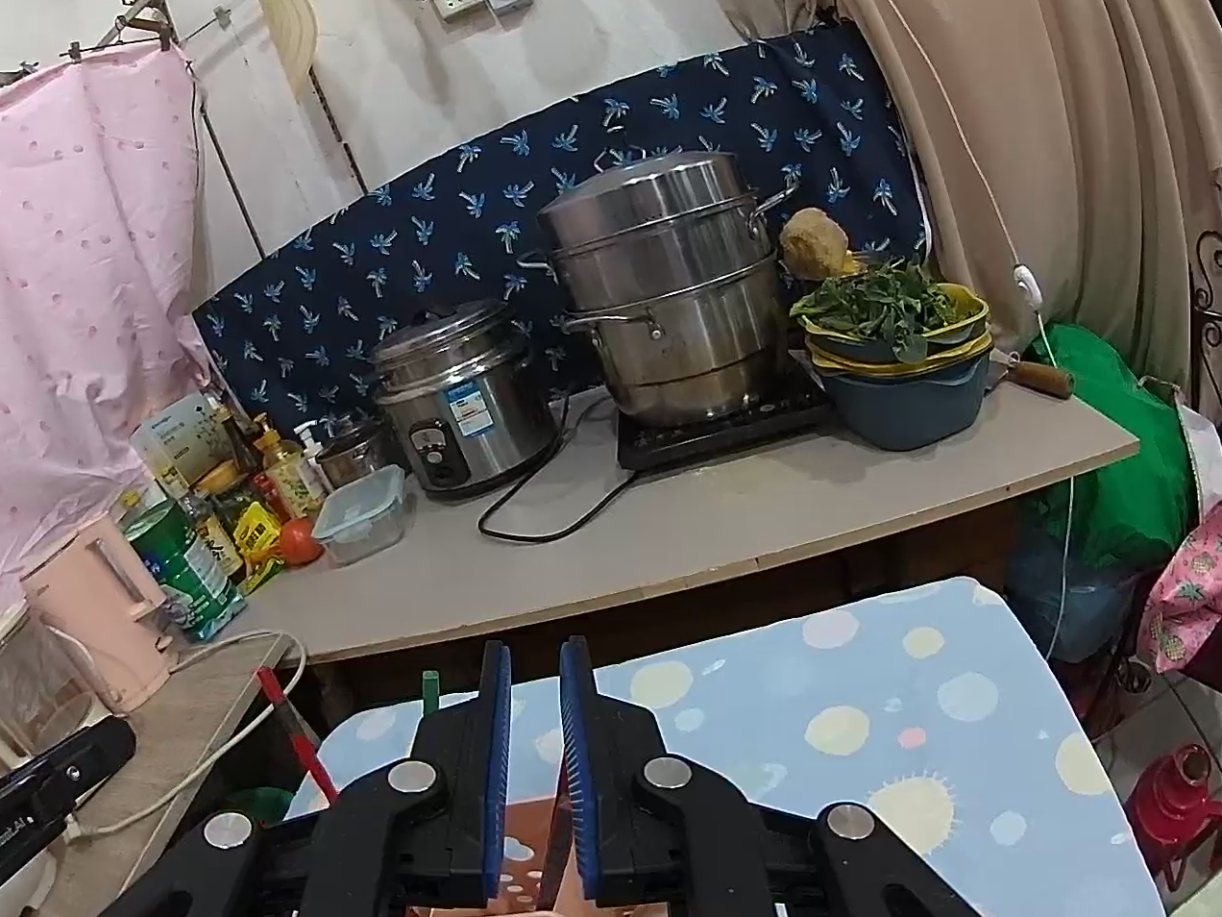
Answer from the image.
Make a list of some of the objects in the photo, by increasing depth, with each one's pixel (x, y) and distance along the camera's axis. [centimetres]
1. green leafy vegetable: [898, 303], 48.1 cm
2. blue plastic basin: [916, 412], 53.2 cm
3. stainless steel steamer pot: [668, 263], 61.7 cm
4. pink electric kettle: [94, 588], 63.1 cm
5. green plastic bag: [267, 805], 74.3 cm
6. silver rice cooker: [460, 389], 82.3 cm
7. clear plastic container: [363, 517], 83.5 cm
8. red tomato: [297, 546], 92.1 cm

